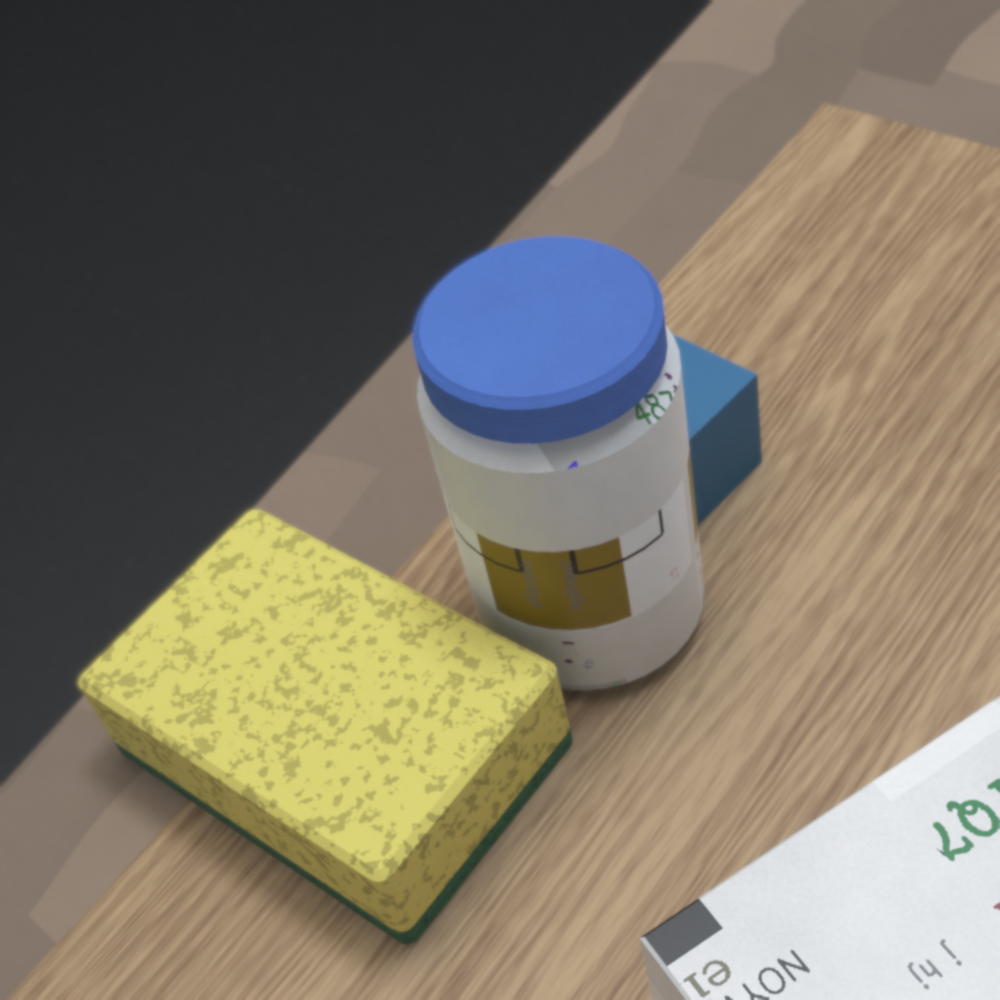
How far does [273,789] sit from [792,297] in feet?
0.814

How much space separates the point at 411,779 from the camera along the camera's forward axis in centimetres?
37.2

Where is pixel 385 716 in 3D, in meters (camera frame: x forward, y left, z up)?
(0.385, 0.029, -0.054)

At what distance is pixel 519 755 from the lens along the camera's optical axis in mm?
388

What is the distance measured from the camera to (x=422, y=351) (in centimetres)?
35.6

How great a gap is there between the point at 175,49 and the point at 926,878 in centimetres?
216.9

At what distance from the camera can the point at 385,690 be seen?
1.281 feet

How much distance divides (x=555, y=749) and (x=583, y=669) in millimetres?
22

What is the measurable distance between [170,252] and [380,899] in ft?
5.506

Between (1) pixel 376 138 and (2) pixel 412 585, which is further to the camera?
(1) pixel 376 138

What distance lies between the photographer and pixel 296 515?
1.595 ft

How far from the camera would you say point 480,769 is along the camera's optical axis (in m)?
0.374

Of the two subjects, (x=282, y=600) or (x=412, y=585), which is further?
(x=412, y=585)

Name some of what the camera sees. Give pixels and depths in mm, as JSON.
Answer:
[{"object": "sponge", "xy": [333, 718], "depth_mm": 387}]

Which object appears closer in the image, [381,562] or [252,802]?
[252,802]

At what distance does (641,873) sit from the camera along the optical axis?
385 millimetres

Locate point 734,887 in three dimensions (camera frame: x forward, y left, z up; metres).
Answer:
(0.321, -0.049, -0.081)

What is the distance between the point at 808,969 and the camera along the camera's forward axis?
30.7 cm
